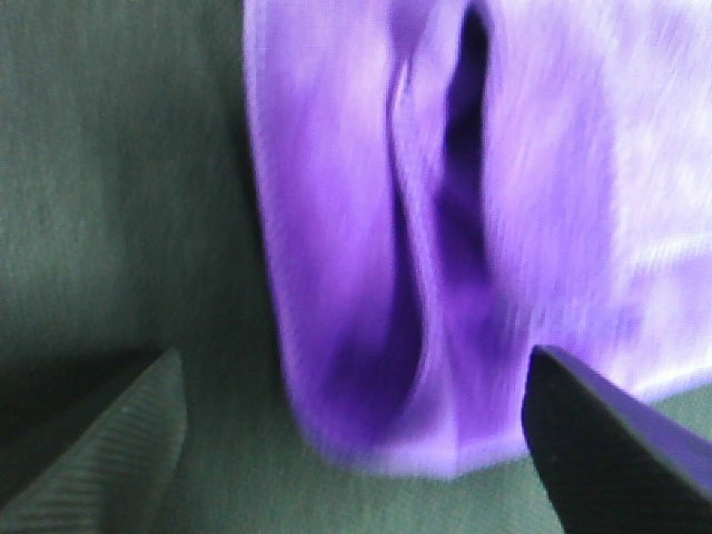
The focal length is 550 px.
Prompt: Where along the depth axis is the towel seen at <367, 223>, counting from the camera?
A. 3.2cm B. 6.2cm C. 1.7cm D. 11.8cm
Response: D. 11.8cm

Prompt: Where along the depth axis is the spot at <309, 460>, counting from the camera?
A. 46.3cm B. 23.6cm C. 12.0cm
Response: C. 12.0cm

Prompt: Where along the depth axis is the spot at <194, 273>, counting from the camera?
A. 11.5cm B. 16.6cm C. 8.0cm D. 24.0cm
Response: A. 11.5cm

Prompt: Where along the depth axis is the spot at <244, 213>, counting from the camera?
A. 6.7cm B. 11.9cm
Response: B. 11.9cm

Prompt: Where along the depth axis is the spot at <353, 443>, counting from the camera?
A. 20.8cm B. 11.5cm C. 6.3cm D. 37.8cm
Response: B. 11.5cm

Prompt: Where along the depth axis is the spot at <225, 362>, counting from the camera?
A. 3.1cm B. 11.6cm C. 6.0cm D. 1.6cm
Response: B. 11.6cm

